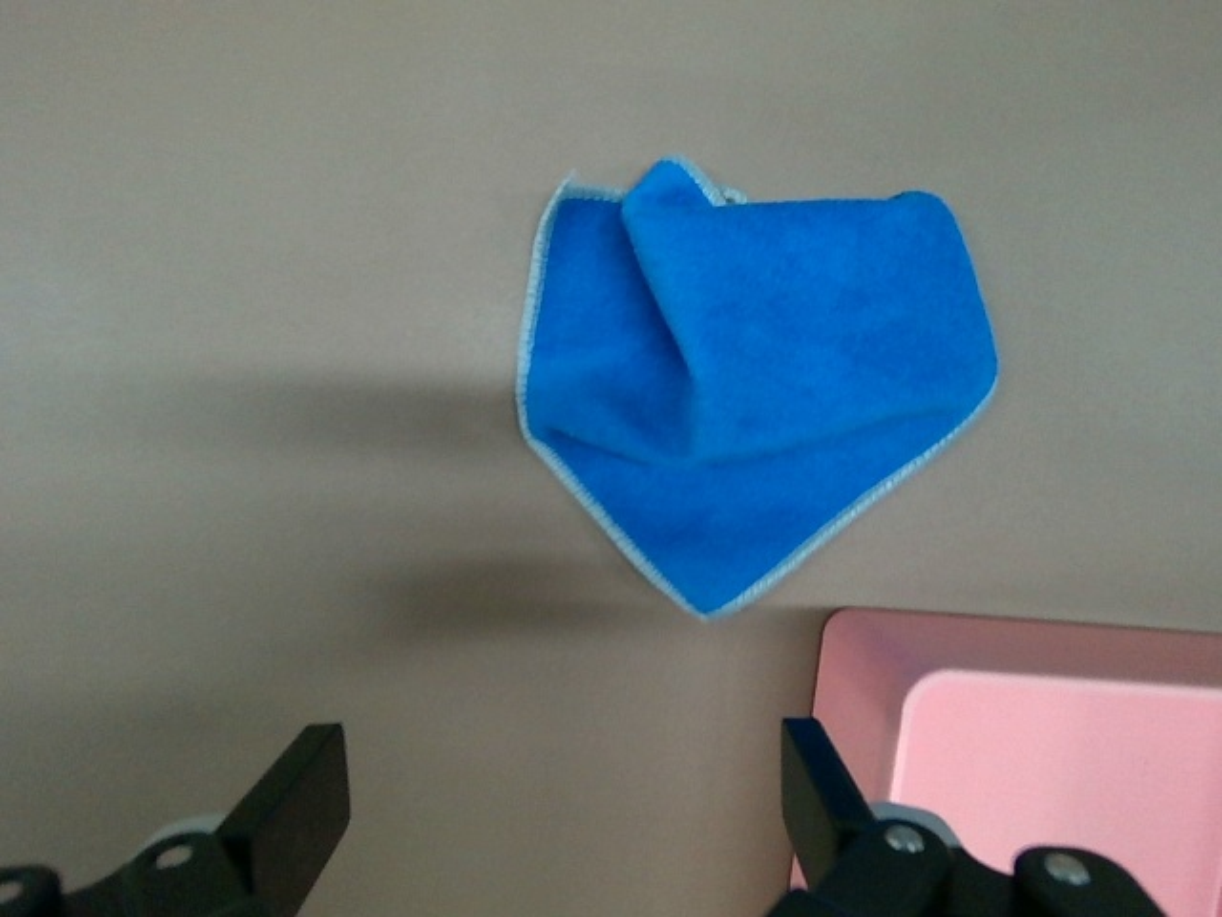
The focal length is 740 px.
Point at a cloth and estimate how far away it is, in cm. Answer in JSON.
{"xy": [753, 411], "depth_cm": 29.1}
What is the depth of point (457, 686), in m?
0.335
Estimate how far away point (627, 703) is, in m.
0.341
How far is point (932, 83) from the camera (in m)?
0.324
